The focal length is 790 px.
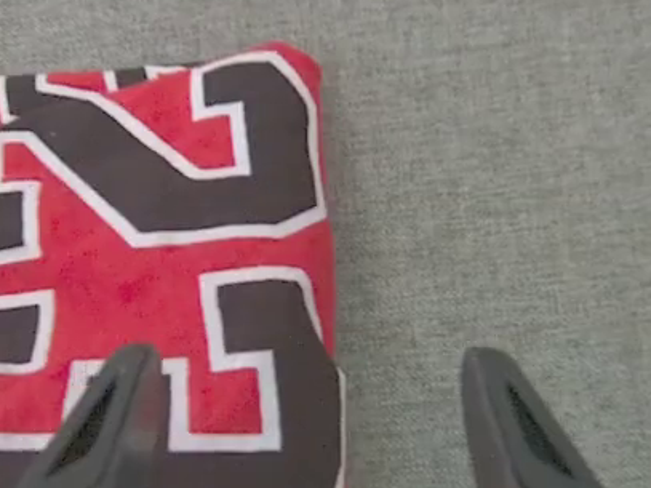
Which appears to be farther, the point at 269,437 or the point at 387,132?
the point at 387,132

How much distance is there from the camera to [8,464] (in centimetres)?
12.6

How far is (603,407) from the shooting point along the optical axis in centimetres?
14.8

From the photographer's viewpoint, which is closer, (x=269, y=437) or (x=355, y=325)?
(x=269, y=437)

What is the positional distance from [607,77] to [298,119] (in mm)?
63

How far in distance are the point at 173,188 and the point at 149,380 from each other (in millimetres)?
53

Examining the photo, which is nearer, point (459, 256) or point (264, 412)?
point (264, 412)

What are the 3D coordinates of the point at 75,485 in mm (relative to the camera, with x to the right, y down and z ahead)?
(-25, 24, 78)

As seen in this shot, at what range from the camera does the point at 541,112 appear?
0.519 ft

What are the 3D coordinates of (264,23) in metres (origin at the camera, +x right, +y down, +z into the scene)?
(-0.013, -0.047, 0.169)

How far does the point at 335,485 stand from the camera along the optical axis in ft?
0.408

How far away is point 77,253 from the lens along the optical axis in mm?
139

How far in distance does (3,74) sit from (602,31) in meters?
0.128

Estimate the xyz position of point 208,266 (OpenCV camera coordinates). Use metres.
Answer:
(-0.020, 0.004, 0.135)

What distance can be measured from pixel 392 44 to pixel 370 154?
0.024m

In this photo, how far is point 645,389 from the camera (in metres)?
0.148

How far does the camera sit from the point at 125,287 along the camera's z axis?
0.135 metres

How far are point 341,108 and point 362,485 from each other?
76 millimetres

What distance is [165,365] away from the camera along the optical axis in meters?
0.129

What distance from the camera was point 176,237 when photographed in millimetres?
137

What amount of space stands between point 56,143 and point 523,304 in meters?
0.094
